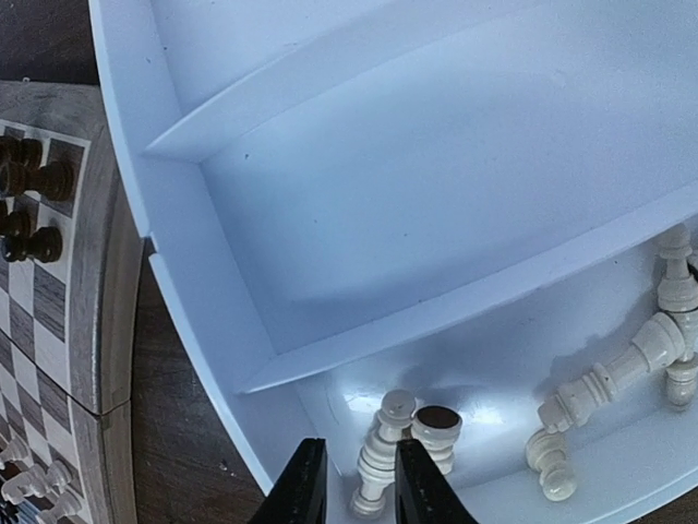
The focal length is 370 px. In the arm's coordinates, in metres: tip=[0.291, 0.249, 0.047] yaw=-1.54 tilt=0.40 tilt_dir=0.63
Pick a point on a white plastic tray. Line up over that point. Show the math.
White plastic tray: pixel (362, 180)
Going straight down, the gripper lands at: (376, 418)
Offset right in the picture ~ -0.006 m
Offset up in the picture ~ 0.077 m
Picture right, in the arm's axes = (cos(yaw), sin(yaw)) = (cos(-1.54), sin(-1.54)) = (0.031, -1.000)
Picture up, in the arm's axes = (-sin(yaw), cos(yaw)) = (1.000, 0.031)
Move = offset right * picture right + offset up * picture up = -0.006 * (0.031, -1.000) + 0.077 * (1.000, 0.031) = (0.077, 0.008) m
Target = tip + move = (0.291, 0.249) + (0.077, 0.008) = (0.368, 0.257) m
Length of the move = sqrt(0.077**2 + 0.008**2) = 0.077 m
Lined up before moving (within 0.02 m)? 0.077 >= 0.02, so no
